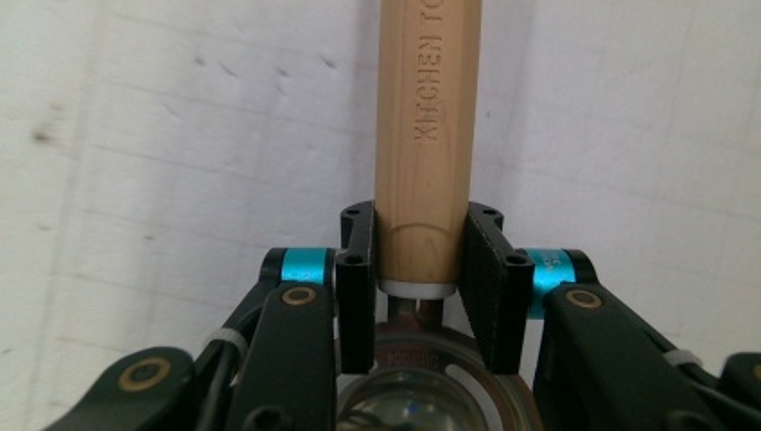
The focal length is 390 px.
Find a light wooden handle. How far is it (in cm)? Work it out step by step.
Position in the image: (429, 27)
Edge pixels: (378, 139), (471, 143)
Size in the image = √((471 - 378)² + (143 - 139)²) = 93 px
Physical size ≈ 1.9 cm
Depth = focal length × physical size / size in the image = 390 × 1.9 / 93 = 8.0 cm
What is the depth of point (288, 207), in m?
0.117
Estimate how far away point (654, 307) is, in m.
0.120
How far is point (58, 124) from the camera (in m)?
0.115
